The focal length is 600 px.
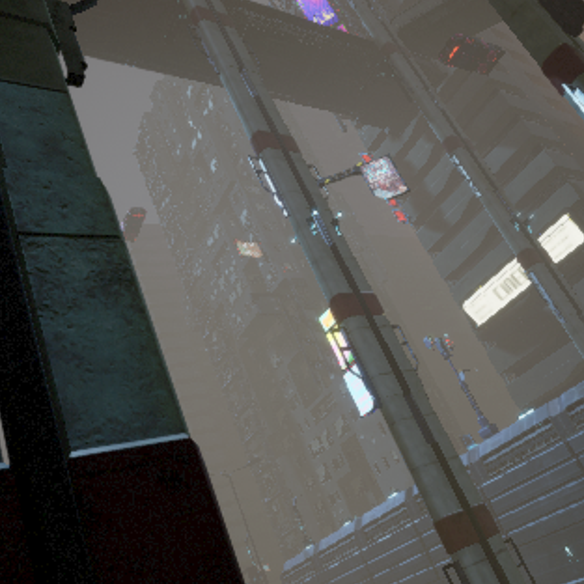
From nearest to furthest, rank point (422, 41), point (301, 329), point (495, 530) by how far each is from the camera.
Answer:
1. point (495, 530)
2. point (422, 41)
3. point (301, 329)

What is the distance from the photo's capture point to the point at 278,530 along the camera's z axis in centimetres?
6787

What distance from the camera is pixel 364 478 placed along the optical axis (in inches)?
2453

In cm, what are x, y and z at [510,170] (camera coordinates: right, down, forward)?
(1633, -873, 4623)

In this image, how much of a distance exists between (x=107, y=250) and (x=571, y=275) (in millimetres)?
42938

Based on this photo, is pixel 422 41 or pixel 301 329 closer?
pixel 422 41

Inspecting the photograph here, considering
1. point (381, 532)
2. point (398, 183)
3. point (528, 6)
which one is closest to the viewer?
point (528, 6)

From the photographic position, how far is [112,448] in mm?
3622

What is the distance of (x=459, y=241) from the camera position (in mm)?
48162

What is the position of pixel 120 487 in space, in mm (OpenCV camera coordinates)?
(-1037, 1198, 3478)

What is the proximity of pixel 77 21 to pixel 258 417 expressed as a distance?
49.0 m

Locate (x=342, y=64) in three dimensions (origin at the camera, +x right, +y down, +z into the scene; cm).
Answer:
(350, -1559, 4397)

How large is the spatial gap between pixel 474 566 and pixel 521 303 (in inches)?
1139

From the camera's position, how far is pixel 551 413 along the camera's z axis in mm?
30125

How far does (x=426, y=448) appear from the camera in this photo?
20244 mm

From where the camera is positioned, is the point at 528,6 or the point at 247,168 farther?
the point at 247,168

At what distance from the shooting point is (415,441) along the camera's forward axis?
66.4 feet

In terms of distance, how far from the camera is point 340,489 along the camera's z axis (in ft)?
208

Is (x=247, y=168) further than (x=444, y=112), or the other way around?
(x=247, y=168)

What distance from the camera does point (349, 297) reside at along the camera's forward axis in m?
23.3

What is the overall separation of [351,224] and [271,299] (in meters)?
18.9

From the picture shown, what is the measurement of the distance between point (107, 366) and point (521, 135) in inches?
1782

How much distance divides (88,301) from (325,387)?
64571 millimetres
